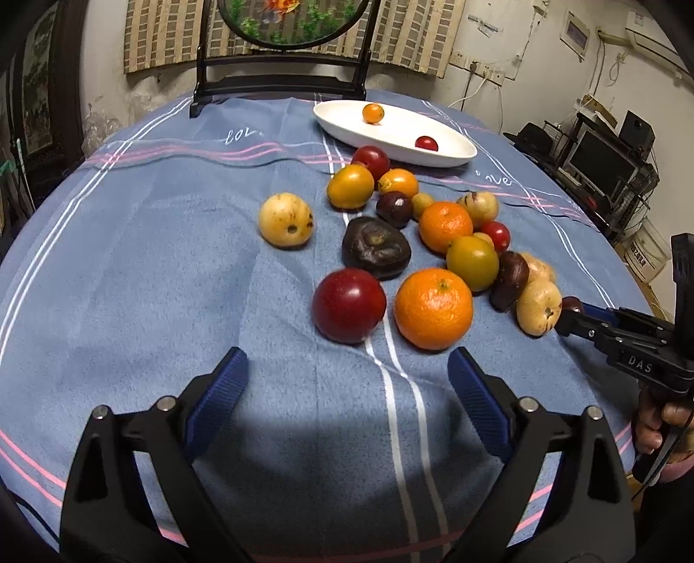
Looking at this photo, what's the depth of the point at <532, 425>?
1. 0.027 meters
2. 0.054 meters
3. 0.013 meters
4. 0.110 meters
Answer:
2.
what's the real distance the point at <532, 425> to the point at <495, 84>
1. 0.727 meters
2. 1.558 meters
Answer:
2.
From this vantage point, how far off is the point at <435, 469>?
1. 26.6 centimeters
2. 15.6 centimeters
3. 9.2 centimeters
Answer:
3.
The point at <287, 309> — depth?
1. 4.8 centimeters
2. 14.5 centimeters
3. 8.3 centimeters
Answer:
2.
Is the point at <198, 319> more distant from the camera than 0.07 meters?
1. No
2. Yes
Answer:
2.
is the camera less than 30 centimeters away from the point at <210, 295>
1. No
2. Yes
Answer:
2.
